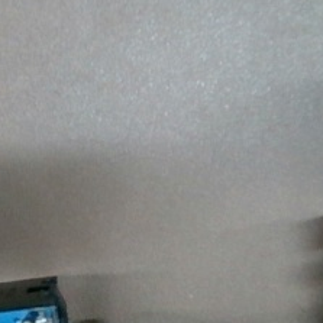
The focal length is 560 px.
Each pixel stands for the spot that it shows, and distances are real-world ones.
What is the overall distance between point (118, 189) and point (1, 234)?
35 mm

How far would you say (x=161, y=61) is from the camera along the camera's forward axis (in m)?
0.16

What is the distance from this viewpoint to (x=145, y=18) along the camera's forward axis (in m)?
0.16

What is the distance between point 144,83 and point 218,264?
0.06 metres

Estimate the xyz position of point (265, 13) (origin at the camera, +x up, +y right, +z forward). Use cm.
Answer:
(4.1, 2.8, 16.4)

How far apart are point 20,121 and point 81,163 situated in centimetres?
2.1

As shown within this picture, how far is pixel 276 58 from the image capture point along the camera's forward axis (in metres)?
0.17

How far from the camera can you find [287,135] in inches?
6.59

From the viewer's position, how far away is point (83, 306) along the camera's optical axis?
161 millimetres

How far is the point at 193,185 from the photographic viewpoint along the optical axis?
164 mm

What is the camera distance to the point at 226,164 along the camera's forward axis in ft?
0.54

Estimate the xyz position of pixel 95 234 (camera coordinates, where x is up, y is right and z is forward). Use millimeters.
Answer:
(-21, -19, 160)

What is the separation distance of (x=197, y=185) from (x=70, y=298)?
4.9 cm

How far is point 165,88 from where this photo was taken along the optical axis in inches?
6.32

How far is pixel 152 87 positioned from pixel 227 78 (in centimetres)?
2.1

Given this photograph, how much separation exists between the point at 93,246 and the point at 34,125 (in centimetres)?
3.9

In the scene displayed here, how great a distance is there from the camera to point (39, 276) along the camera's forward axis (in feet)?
0.52

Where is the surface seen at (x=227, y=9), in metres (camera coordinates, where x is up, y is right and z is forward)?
(0.042, 0.018, 0.162)
